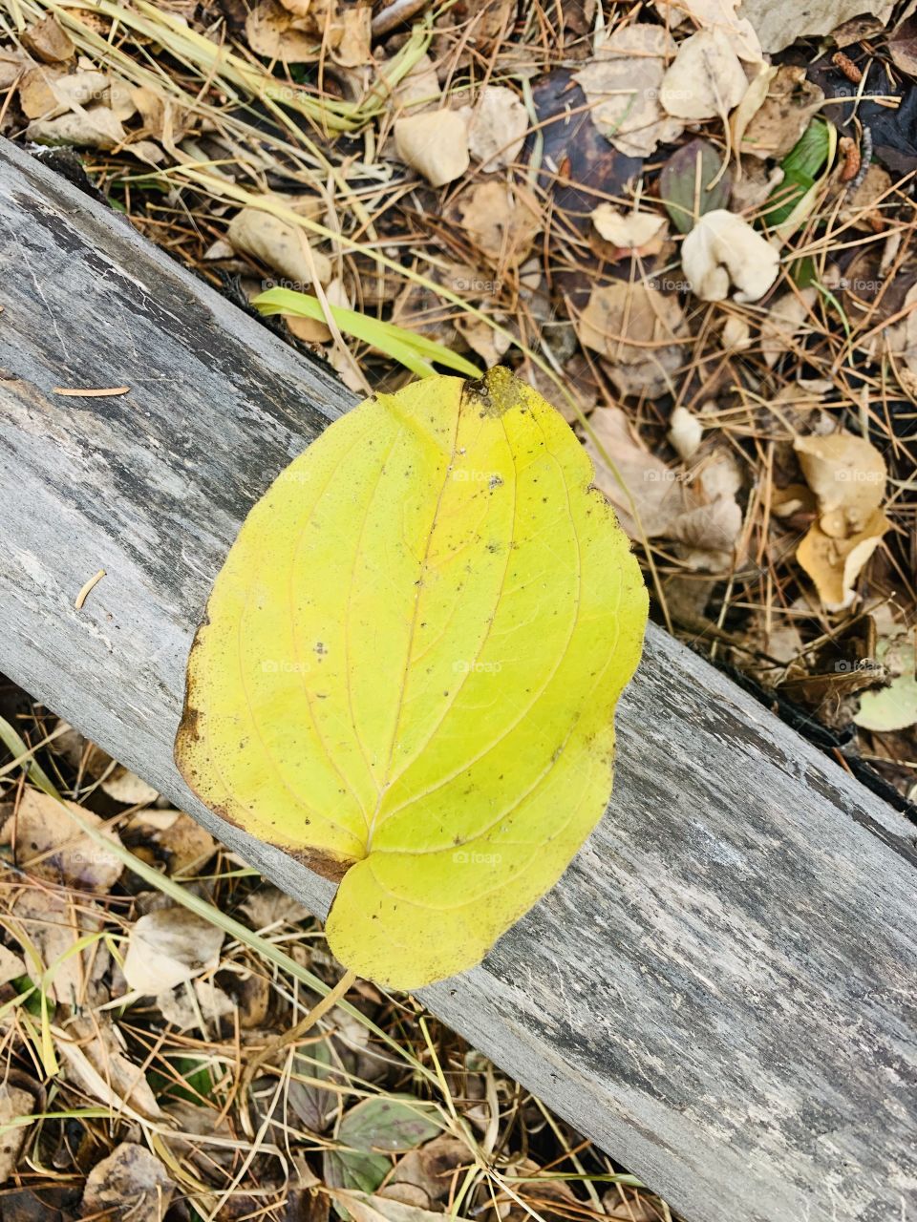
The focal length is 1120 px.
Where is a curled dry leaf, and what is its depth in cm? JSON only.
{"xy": [842, 512], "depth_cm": 36.6}
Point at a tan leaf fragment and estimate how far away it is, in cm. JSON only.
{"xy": [631, 88], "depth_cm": 36.8}
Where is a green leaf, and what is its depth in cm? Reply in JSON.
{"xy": [420, 671], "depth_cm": 24.2}
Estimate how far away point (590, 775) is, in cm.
23.6
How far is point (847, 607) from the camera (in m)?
0.37
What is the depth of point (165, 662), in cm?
26.7
